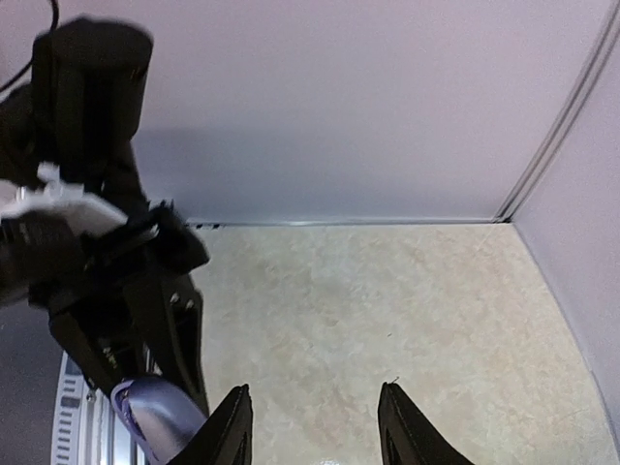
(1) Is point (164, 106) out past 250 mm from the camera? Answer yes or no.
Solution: yes
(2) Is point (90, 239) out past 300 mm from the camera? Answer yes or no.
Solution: no
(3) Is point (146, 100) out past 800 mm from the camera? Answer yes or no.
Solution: no
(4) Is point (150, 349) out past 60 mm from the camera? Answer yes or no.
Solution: yes
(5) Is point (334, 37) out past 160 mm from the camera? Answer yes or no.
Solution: yes
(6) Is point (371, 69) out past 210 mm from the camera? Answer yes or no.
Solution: yes
